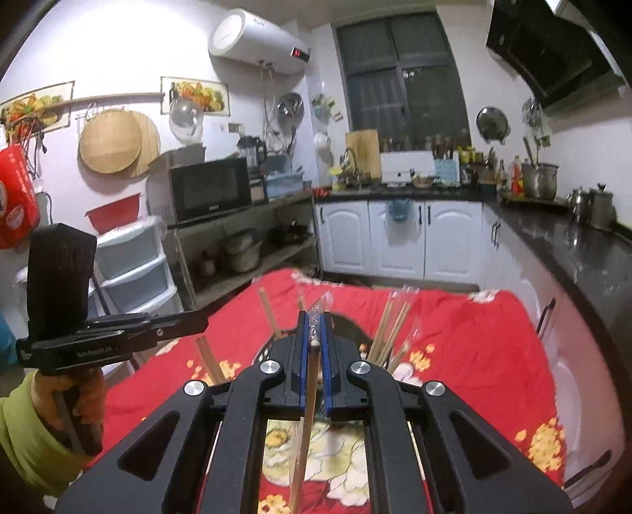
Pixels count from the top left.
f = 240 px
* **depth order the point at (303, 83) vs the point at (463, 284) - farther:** the point at (303, 83)
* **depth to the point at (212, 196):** 1.03 m
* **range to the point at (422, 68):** 1.58 m
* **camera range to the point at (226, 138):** 1.52 m
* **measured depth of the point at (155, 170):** 0.99 m
